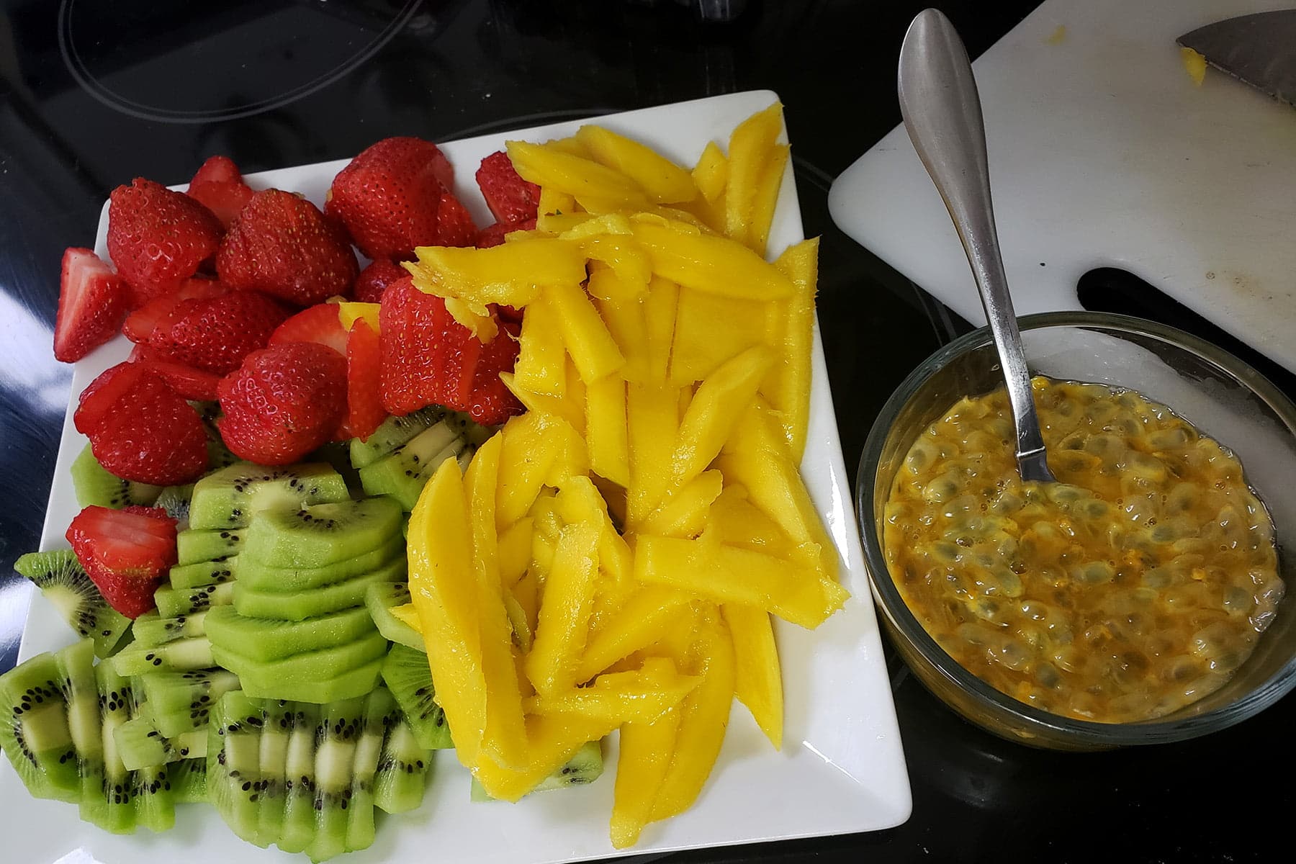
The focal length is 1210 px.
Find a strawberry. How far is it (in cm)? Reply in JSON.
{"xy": [217, 329], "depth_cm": 38.3}
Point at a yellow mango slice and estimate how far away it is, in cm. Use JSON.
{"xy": [448, 604], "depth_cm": 30.6}
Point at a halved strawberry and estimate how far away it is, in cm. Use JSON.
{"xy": [423, 353], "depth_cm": 34.6}
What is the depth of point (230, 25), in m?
0.538
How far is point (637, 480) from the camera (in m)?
0.337
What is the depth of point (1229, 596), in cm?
30.1
